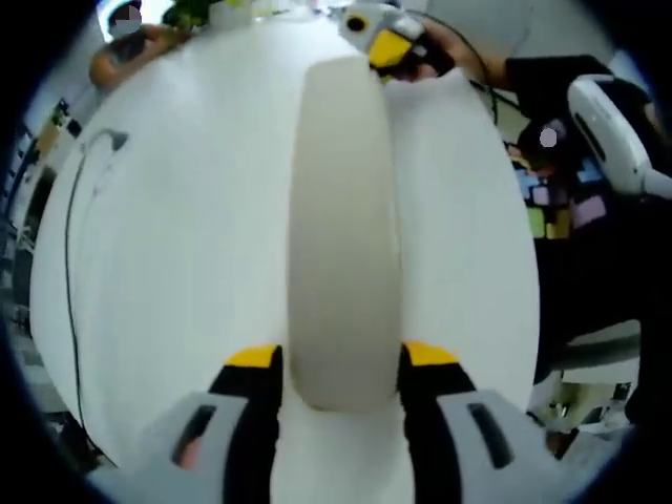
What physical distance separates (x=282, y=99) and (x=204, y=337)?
0.828 feet

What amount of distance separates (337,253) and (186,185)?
0.557ft

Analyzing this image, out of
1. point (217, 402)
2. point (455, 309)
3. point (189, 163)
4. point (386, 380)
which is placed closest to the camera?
point (217, 402)

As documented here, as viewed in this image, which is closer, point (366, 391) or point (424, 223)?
point (366, 391)

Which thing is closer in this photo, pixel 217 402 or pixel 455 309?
pixel 217 402

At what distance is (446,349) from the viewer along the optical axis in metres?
0.137

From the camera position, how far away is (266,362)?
0.089 m

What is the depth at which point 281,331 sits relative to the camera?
0.136m

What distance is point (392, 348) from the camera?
9.7 centimetres

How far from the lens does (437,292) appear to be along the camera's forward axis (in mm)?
149

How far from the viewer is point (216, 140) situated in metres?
0.182

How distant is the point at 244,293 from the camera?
0.463ft

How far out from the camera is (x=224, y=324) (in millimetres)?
133

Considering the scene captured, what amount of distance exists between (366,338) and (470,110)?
1.057 ft

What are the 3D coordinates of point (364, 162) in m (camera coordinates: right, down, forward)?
(0.012, -0.047, 0.110)

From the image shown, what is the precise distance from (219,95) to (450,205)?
0.317m

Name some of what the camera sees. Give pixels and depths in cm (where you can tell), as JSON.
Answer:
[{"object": "white table", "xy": [179, 263], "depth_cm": 14.3}, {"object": "cutlery case", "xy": [344, 226], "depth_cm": 10.8}, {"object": "black cable", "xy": [68, 231]}]

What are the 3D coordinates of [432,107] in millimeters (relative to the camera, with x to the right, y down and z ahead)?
(112, -179, 216)
